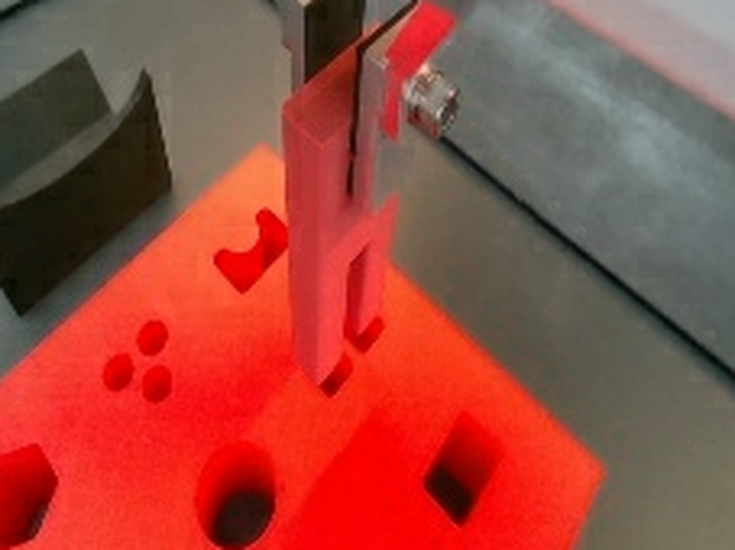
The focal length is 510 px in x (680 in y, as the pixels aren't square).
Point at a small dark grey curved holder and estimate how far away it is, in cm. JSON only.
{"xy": [40, 215], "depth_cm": 29.4}
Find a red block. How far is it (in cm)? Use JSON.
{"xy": [160, 473], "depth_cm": 22.2}
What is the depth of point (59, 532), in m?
0.21
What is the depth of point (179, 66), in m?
0.43
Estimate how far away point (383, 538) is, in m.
0.21
